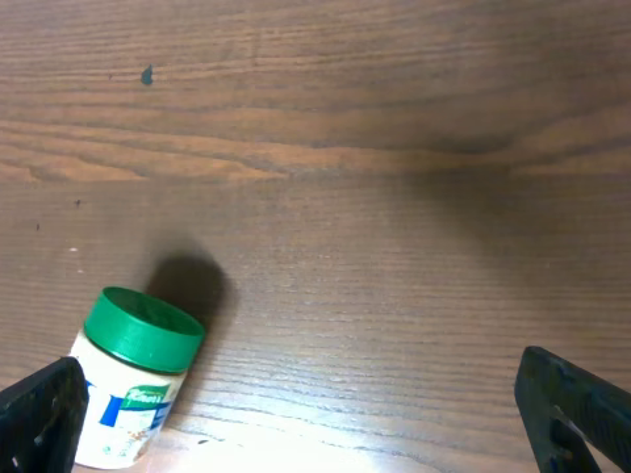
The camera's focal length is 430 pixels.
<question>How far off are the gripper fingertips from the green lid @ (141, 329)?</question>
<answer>Approximately 15.4 centimetres.</answer>
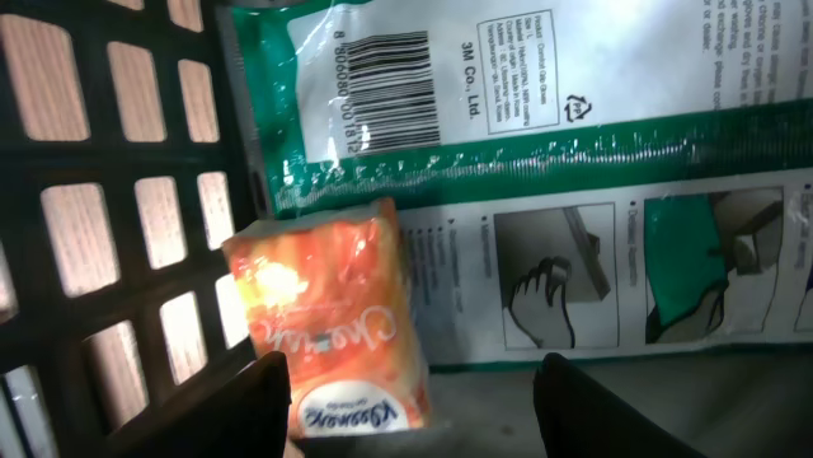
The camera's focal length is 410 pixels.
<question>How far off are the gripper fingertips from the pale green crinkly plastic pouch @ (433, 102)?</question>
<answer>Approximately 8.1 centimetres.</answer>
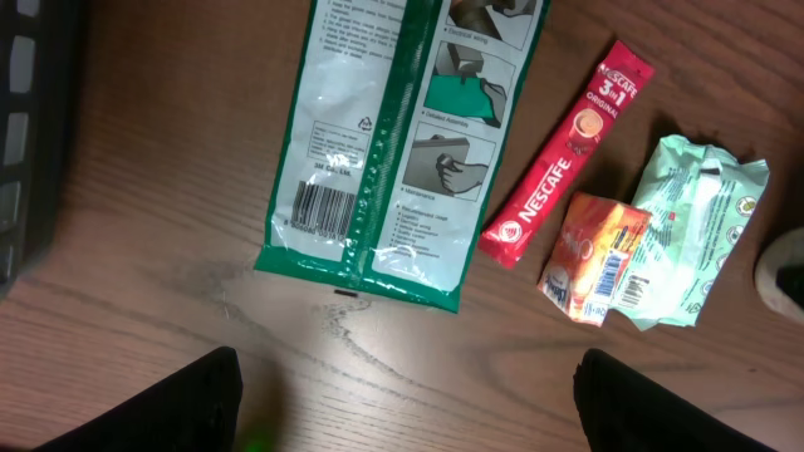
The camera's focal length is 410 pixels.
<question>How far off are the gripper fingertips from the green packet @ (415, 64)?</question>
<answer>Approximately 19.1 centimetres.</answer>
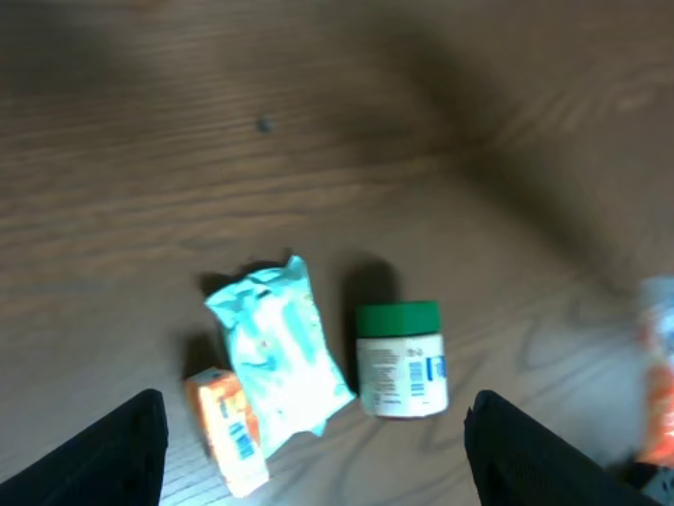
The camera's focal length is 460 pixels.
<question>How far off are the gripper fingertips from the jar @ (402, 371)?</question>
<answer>Approximately 24.9 centimetres.</answer>
